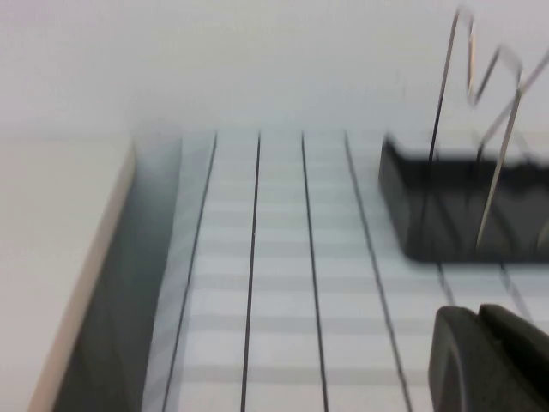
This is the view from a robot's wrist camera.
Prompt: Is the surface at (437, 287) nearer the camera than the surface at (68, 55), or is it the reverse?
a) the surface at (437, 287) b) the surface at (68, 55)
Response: a) the surface at (437, 287)

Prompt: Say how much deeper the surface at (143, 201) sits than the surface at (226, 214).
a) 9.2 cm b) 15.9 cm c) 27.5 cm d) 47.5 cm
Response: b) 15.9 cm

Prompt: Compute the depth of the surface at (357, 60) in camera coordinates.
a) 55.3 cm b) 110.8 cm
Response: a) 55.3 cm

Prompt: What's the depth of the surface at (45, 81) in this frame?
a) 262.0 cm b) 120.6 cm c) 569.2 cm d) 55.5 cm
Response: d) 55.5 cm

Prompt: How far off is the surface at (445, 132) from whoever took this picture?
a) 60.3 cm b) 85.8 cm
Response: a) 60.3 cm

